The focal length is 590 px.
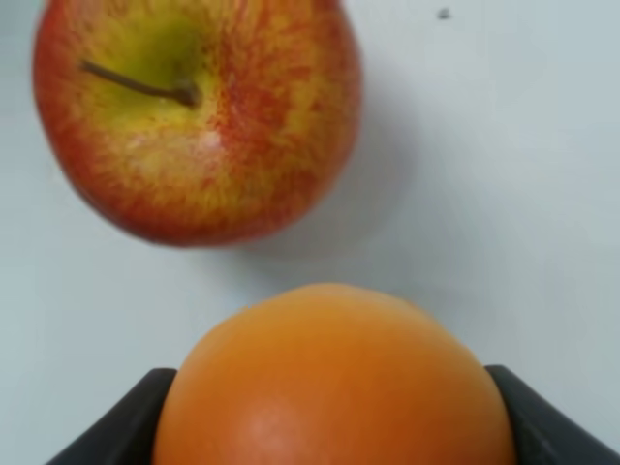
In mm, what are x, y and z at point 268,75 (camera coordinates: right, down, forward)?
(-8, -31, 114)

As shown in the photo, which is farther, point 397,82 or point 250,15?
point 397,82

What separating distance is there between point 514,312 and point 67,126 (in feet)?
0.521

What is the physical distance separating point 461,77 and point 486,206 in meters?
0.044

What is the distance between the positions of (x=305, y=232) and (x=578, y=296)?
0.098m

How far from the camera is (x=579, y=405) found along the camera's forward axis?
217 millimetres

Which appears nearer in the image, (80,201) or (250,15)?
(250,15)

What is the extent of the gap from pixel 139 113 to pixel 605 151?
155 millimetres

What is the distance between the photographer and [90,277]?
21.0 cm

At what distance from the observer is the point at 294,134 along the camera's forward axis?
0.385ft

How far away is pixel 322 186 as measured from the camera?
0.130m

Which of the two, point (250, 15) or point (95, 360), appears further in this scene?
point (95, 360)

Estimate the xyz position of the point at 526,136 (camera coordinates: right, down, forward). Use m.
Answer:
(0.071, -0.033, 0.198)

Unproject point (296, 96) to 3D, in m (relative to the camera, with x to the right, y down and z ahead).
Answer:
(-0.003, -0.027, 0.116)

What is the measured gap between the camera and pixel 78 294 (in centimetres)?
21.1

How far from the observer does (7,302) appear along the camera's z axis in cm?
21.2

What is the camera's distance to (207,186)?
0.118 meters

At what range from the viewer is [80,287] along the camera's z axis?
210 mm

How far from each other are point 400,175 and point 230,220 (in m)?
0.093

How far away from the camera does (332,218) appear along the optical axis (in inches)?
8.05

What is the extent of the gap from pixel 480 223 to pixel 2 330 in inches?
6.85
